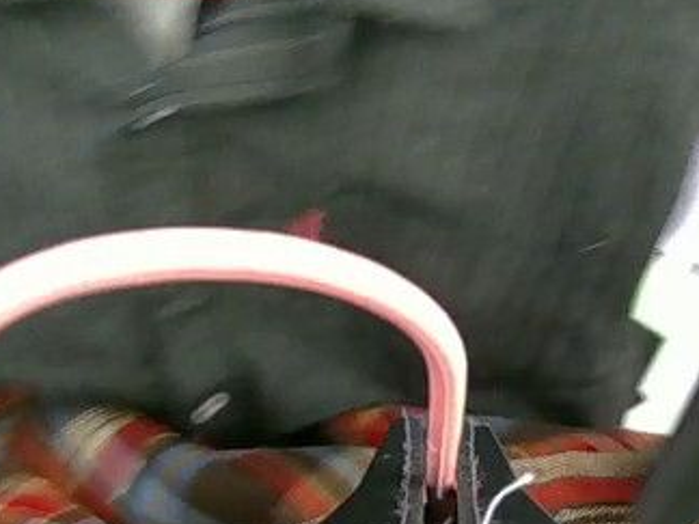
Q1. How far is the point at 398,171 from where the picture was taken? Reply in plain English.
A1. The camera's distance to the point at 398,171 comes out to 30.0 centimeters.

Q2. How far is it from the point at 398,171 over to the point at 615,404? Reply in plain English.
A2. The point at 398,171 and the point at 615,404 are 15.1 centimeters apart.

Q3. Find the depth of the point at 100,83. Reply in plain English.
A3. The point at 100,83 lies at roughly 28.7 centimeters from the camera.

